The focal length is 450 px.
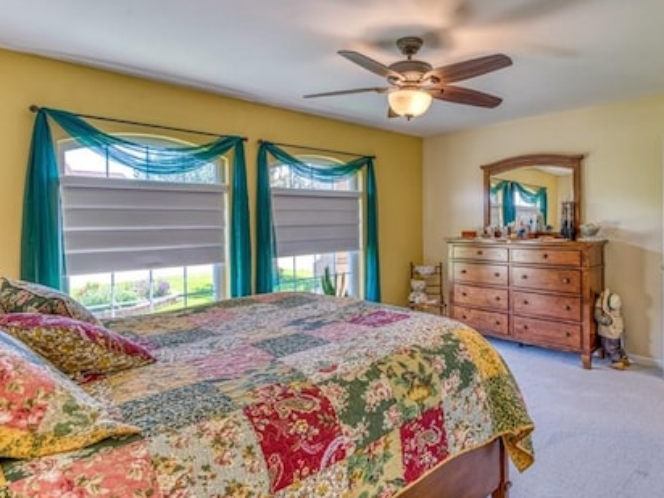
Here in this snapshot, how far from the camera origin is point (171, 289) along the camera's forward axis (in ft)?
13.0

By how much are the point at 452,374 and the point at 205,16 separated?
2.23m

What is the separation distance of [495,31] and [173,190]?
271 cm

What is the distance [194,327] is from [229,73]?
201 cm

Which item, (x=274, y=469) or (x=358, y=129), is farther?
(x=358, y=129)

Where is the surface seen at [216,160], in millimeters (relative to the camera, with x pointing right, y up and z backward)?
(-994, 791, -4109)

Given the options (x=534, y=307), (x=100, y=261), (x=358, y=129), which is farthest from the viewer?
(x=358, y=129)

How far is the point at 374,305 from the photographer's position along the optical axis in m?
2.66

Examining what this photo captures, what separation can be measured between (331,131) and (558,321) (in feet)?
9.76

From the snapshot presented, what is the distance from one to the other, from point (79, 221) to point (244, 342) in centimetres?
202

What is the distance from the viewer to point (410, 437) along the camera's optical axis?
166 cm

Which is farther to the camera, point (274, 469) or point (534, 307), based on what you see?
point (534, 307)

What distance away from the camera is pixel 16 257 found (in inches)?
127

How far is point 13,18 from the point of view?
260 cm

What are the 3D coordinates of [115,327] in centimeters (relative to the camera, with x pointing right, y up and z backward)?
(-103, -37, -236)

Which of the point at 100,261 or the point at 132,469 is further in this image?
the point at 100,261

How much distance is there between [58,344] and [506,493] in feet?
6.40

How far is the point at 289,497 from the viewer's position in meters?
1.33

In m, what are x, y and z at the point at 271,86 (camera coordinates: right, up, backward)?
(-0.48, 1.33, -3.71)

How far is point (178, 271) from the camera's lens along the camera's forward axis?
13.1ft

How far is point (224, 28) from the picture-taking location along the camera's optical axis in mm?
2630

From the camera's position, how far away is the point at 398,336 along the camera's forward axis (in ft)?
6.47

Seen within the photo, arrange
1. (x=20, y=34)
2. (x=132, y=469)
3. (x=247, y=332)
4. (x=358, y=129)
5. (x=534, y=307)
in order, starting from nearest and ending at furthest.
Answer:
1. (x=132, y=469)
2. (x=247, y=332)
3. (x=20, y=34)
4. (x=534, y=307)
5. (x=358, y=129)
